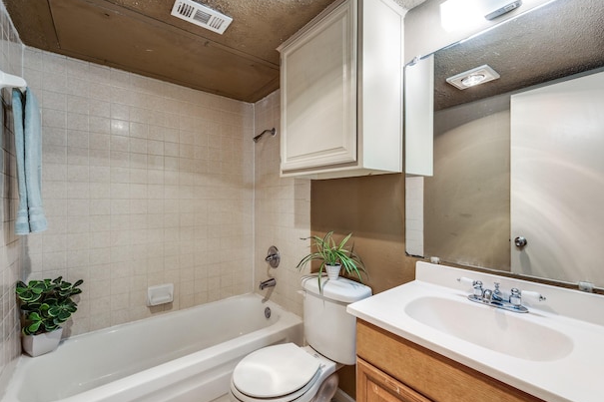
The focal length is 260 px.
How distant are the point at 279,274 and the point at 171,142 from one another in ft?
4.63

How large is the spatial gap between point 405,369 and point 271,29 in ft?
5.66

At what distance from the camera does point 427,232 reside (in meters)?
1.29

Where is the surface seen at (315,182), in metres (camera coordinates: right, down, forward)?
(0.10, -0.14, 1.90)

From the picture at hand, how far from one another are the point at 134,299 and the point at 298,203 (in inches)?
56.1

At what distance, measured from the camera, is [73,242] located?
1.73 metres

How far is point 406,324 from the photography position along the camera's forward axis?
873 mm

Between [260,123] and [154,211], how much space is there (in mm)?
1216

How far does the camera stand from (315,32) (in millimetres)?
1379

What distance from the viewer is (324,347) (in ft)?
4.68

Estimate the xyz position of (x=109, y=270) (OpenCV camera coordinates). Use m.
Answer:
(-1.38, 0.50, 1.85)

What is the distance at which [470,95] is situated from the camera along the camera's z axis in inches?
46.8

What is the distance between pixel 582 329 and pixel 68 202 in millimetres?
2634

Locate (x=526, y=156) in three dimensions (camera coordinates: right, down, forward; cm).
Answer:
(88, -18, 102)

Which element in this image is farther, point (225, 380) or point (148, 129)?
point (148, 129)

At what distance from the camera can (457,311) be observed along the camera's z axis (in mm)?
1066

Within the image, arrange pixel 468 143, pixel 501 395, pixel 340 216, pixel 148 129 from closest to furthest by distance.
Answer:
pixel 501 395 < pixel 468 143 < pixel 340 216 < pixel 148 129

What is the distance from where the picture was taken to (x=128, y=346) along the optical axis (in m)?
1.84

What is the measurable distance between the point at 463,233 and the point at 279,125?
5.40ft

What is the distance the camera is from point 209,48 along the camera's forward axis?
5.42 ft

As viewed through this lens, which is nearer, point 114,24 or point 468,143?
point 468,143

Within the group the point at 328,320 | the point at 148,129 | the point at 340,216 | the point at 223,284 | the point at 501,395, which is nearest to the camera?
the point at 501,395

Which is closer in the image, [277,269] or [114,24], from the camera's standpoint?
[114,24]
